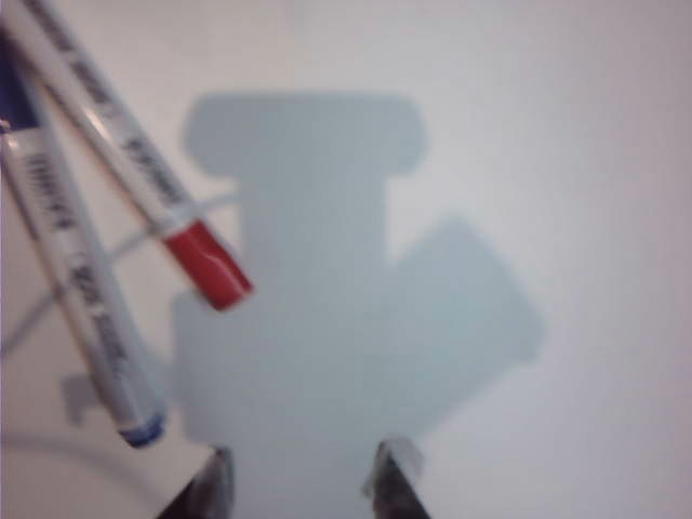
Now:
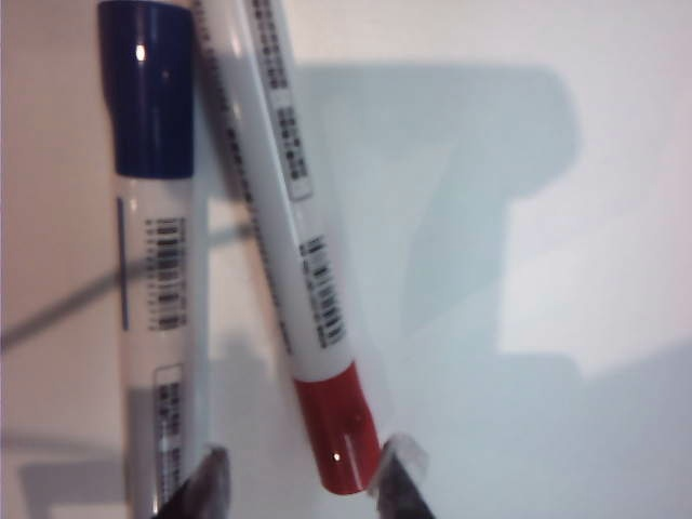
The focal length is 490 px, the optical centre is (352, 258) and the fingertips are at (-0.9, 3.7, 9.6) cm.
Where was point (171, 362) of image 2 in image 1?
[74, 252]
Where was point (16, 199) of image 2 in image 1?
out of view
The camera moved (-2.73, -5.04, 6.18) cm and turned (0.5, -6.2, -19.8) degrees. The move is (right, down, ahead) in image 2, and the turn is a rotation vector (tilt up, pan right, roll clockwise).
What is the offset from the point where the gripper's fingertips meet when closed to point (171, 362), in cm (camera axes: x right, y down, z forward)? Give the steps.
Same point in image 1: (74, 252)
Lens distortion: small
Without the rotation = (74, 252) rotated by (-0.5, 6.2, 19.8) degrees = (156, 176)
Shift in y = 176 - 362 = -186 px
Pixels from centre = 176 - 258 = -82 px
Depth = (focal length * move down - pixels from centre * move ahead) / shift = (490 * (-5.04) - (-82) * 6.18) / (-186) = (-2469.6 - (-506.76)) / (-186) = -1962.84 / (-186) = 10.6 cm
Right of the camera = (x - centre x) * depth / focal length = (171 - 352) * 10.6 / 490 = -3.9 cm
Down from the camera = (y - centre y) * depth / focal length = (362 - 258) * 10.6 / 490 = 2.2 cm
Offset = (right, down, depth) - fingertips = (-3.9, 2.2, 10.6) - (-0.9, 3.7, 9.6) = (-3.0, -1.5, 1.0) cm
Between the fingers? no
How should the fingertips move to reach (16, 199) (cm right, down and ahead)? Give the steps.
Same point in image 1: out of view, so can't triangulate
Depth by eye: about 10.8 cm
Right of the camera = (x - centre x) * depth / focal length = (16 - 352) * 10.8 / 490 = -7.4 cm
Down from the camera = (y - centre y) * depth / focal length = (199 - 258) * 10.8 / 490 = -1.3 cm
Offset = (right, down, depth) - fingertips = (-7.4, -1.3, 10.8) - (-0.9, 3.7, 9.6) = (-6.5, -5.0, 1.2) cm
Between the fingers? no
